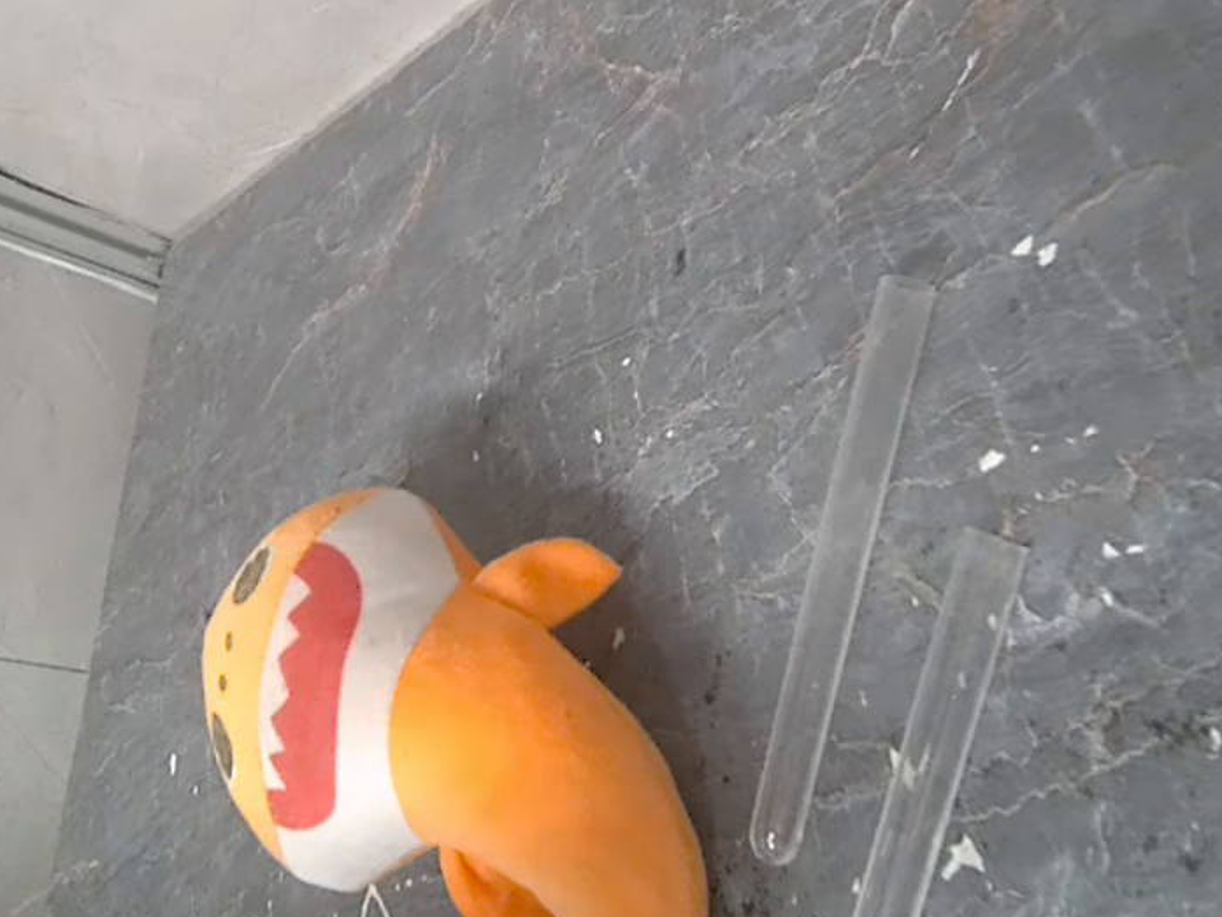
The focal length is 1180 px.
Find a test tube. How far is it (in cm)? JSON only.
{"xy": [980, 594], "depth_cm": 28.2}
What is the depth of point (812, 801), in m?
0.312
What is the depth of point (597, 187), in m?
0.459
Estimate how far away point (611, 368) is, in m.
0.425
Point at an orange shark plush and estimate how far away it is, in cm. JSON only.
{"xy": [406, 719], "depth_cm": 34.0}
